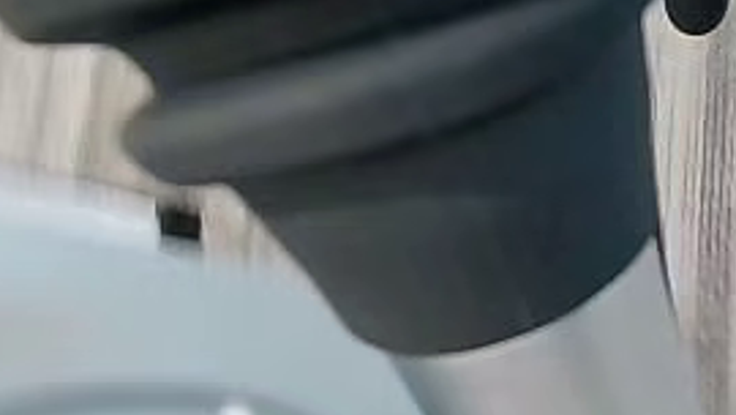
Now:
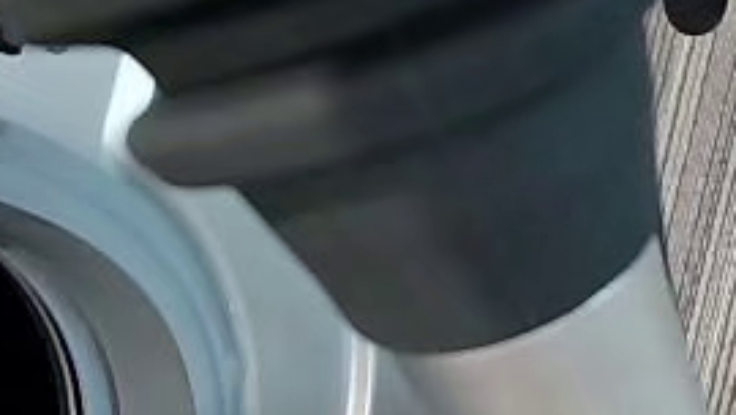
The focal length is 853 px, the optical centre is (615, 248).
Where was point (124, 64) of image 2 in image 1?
out of view
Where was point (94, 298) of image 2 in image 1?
out of view
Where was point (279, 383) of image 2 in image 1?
out of view
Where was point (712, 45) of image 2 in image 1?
out of view
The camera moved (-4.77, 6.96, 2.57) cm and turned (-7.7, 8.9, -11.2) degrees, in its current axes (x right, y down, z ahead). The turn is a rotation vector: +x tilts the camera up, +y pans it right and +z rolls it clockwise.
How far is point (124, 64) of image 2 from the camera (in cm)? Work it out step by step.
In image 1: out of view, so can't triangulate
Depth by eye ≈ 25.3 cm
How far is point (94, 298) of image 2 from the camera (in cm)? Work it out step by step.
In image 1: out of view, so can't triangulate
Depth by eye ≈ 27.0 cm
